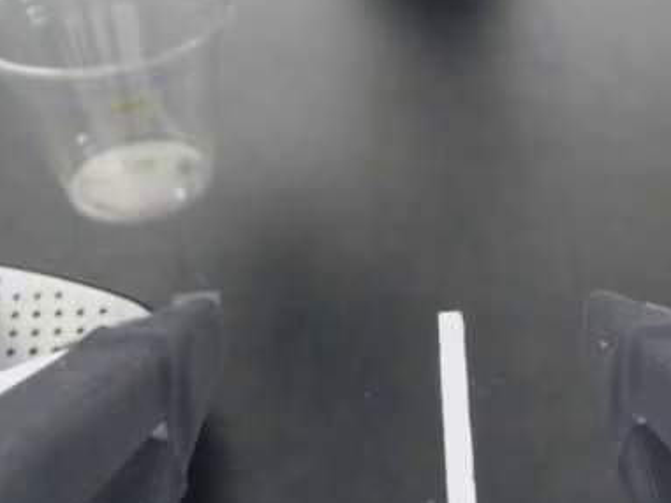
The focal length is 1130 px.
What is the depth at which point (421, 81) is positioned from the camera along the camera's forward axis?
527 millimetres

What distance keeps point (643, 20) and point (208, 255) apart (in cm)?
24.1

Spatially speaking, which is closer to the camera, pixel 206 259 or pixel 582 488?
pixel 582 488

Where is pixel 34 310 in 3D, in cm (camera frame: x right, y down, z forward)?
(-11.3, 2.2, 43.0)

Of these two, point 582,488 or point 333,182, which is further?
point 333,182

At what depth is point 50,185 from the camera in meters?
0.510

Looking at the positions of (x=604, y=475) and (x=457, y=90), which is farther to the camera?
(x=457, y=90)

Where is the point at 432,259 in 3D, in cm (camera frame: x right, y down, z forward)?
(3.9, 0.3, 45.7)

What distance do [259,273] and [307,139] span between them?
0.258ft

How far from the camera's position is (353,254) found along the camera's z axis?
1.520 ft

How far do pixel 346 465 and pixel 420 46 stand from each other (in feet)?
0.754

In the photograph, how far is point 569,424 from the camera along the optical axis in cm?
40.0

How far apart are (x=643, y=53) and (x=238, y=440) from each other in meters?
0.266

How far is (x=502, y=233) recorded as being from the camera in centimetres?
46.2

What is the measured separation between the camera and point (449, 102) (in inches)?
20.29

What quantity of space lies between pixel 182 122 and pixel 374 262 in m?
0.095

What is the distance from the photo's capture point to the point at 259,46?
557 millimetres

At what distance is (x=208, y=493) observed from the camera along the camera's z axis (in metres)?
0.400

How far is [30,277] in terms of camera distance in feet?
1.447

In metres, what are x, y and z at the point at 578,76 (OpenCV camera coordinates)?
(0.113, -0.082, 0.518)

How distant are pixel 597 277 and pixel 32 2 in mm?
253
